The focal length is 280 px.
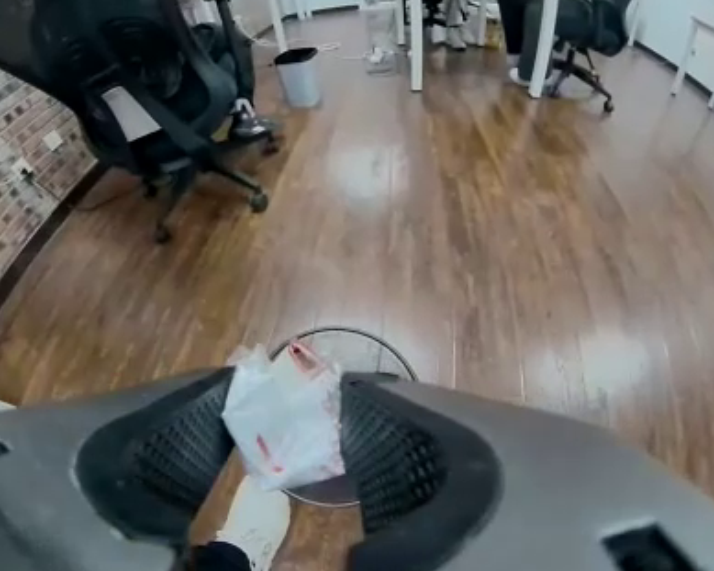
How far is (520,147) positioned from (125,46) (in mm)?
1352

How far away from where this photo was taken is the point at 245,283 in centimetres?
73.3

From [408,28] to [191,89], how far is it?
2617 mm

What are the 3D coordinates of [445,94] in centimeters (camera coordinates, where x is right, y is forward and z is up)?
(51.8, 128.1, 97.8)

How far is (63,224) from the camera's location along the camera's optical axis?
2.956 ft

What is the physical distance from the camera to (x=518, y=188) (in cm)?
89.7

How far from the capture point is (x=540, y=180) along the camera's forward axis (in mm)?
912

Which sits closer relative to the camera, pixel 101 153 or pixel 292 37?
pixel 101 153

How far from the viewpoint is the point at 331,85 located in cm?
142.6

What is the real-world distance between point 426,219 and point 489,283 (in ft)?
0.852

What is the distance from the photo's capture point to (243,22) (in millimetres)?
2258

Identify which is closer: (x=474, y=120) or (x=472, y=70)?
(x=474, y=120)

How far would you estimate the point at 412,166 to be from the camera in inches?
38.22

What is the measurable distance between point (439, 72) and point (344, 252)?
151.1 centimetres

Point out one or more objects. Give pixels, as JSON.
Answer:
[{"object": "crumpled white wrapper", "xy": [281, 417]}]

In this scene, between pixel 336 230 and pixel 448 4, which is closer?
pixel 336 230

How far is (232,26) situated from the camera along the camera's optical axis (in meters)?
0.547

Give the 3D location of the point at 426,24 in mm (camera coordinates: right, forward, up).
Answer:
(819, 1990, 2386)
